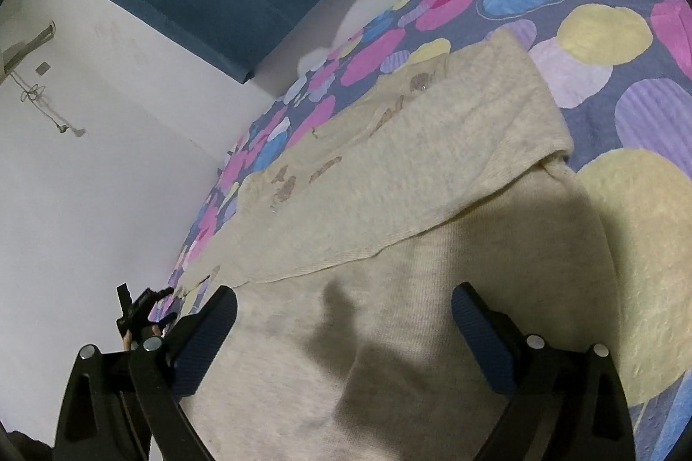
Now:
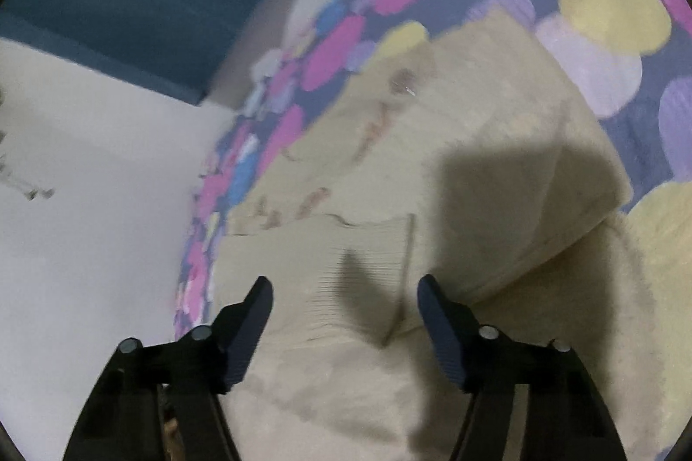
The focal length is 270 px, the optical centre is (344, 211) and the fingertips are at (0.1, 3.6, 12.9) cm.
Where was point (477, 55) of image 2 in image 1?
[478, 62]
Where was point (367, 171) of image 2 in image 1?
[375, 141]
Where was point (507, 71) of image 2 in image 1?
[496, 73]
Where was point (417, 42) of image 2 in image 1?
[440, 53]
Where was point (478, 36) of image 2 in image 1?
[484, 49]
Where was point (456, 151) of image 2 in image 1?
[445, 128]
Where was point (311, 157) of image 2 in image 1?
[333, 135]
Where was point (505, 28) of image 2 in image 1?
[505, 44]
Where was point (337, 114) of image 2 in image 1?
[363, 103]
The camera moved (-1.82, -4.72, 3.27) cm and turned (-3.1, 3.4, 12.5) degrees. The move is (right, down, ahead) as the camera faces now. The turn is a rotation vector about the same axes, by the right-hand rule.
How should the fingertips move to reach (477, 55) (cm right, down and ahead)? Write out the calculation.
Same point in image 1: (478, 62)
Lens distortion: too large to triangulate
Estimated depth ≈ 14.0 cm
Right of the camera ≈ 8.8 cm
Down from the camera ≈ -10.4 cm
Offset = (right, down, depth) - fingertips = (8.8, -10.4, 14.0) - (0.1, 3.6, 12.9) = (8.7, -14.0, 1.1) cm
Would closing now pinch that exact spot? no
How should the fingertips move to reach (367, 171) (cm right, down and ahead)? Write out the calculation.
Same point in image 1: (375, 141)
Lens distortion: small
Without the rotation = (375, 141) rotated by (3.1, -3.4, -12.5) degrees = (342, 122)
Disparity in y = 122 - 171 = -49 px
Pixels from centre = 122 - 211 = -89 px
Depth = (focal length · move down - pixels from centre · move ahead) / disparity = (270 · (-4.72) - (-89) · 3.27) / (-49) = (-1274.4 - (-291.03)) / (-49) = -983.37 / (-49) = 20.1 cm
Right of the camera = (x - centre x) · depth / focal length = (367 - 344) · 20.1 / 270 = 1.7 cm
Down from the camera = (y - centre y) · depth / focal length = (171 - 211) · 20.1 / 270 = -3.0 cm
Offset = (right, down, depth) - fingertips = (1.7, -3.0, 20.1) - (0.1, 3.6, 12.9) = (1.6, -6.6, 7.2) cm
Would closing now pinch that exact spot? no
